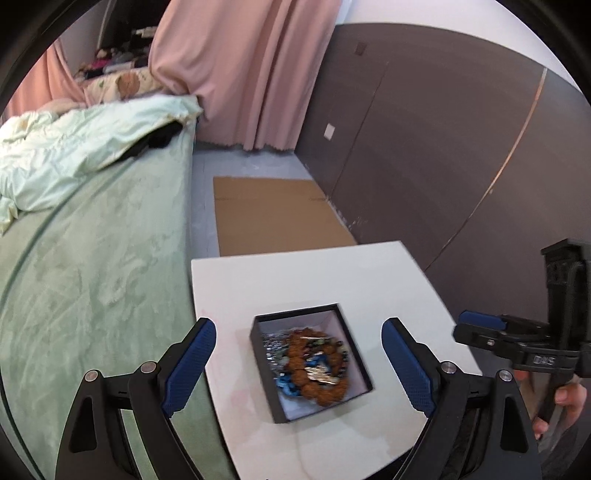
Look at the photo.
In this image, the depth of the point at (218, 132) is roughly 53.1 inches.
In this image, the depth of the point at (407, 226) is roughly 33.5 inches.
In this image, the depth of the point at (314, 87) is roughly 53.0 inches.
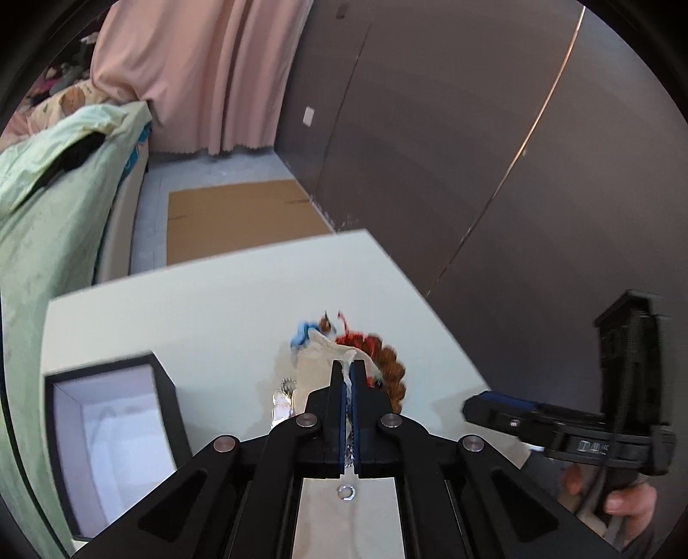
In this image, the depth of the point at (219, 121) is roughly 42.8 inches.
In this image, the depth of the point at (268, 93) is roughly 43.5 inches.
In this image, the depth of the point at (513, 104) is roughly 14.7 inches.
